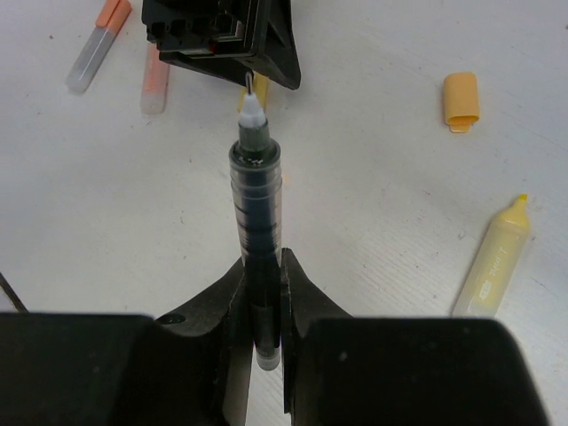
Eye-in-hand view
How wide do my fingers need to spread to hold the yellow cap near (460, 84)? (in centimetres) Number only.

2.4

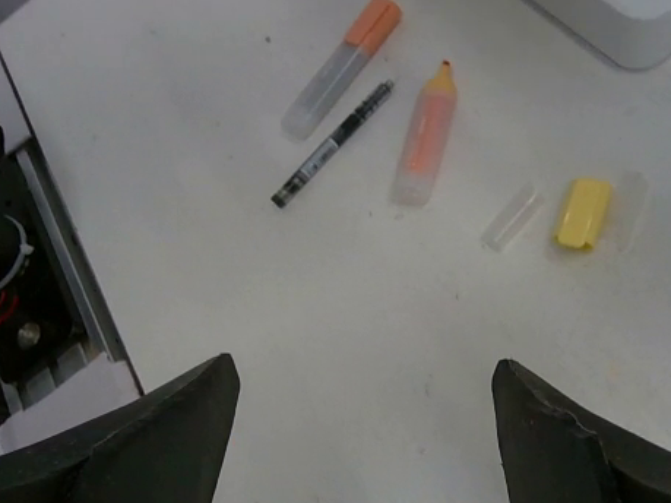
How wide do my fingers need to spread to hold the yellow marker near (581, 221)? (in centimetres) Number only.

2.3

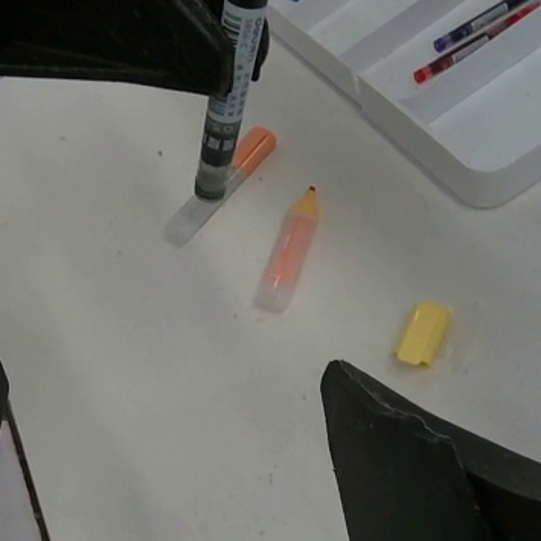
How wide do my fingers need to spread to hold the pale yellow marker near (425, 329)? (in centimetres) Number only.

2.3

